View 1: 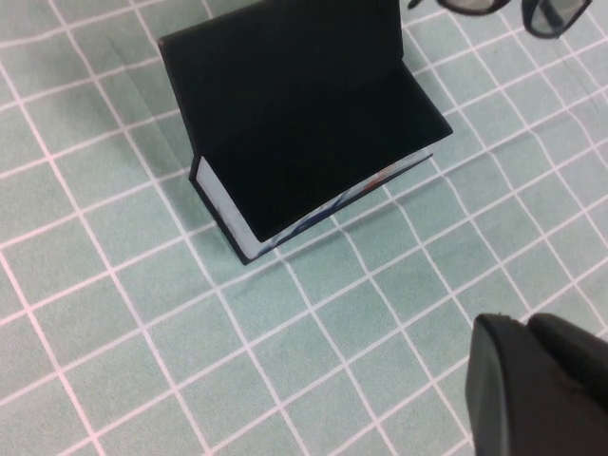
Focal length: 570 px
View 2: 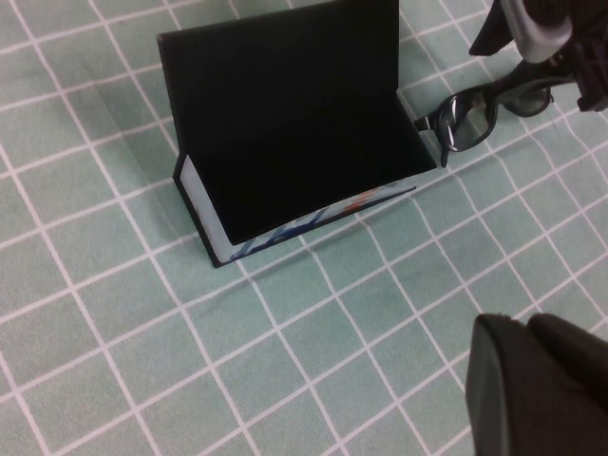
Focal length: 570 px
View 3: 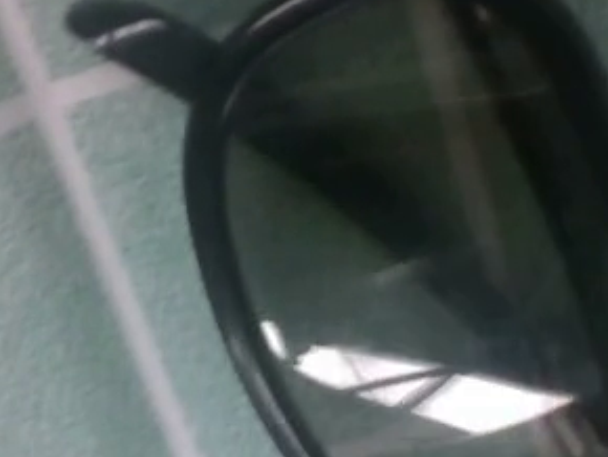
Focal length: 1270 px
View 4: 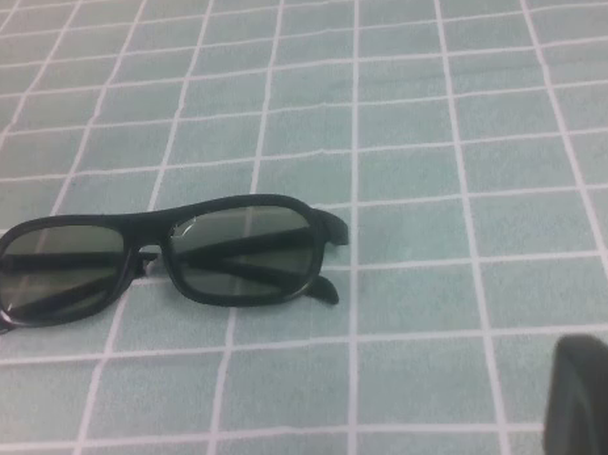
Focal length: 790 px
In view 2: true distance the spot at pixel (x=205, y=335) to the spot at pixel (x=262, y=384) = 4 cm.
